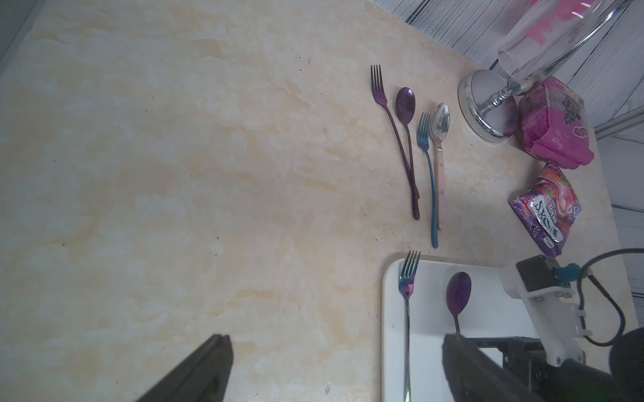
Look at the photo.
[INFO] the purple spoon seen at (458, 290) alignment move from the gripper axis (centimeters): 18 to the right, 15 down
